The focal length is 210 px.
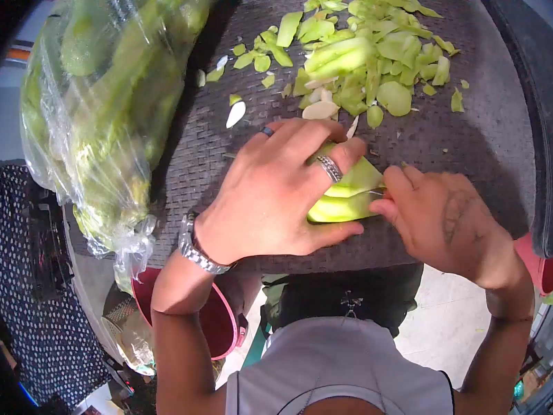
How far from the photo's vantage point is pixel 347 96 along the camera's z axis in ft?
0.723

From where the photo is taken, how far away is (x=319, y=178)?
14.6 centimetres

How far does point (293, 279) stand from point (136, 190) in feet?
1.221

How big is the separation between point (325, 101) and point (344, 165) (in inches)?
5.41

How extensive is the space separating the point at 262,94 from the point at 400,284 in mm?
497

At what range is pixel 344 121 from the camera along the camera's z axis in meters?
0.243

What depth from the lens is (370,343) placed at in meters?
0.271

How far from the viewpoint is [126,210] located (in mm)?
251

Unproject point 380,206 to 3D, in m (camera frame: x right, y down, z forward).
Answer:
(0.101, -0.001, 0.191)

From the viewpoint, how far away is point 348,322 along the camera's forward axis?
0.346 m

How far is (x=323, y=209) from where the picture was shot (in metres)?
0.175

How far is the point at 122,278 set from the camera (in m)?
1.003

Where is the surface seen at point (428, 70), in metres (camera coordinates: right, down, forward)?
(0.199, -0.186, 0.187)

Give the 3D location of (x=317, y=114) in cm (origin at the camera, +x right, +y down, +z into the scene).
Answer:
(4.9, -11.5, 24.4)

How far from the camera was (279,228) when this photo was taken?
0.169 meters
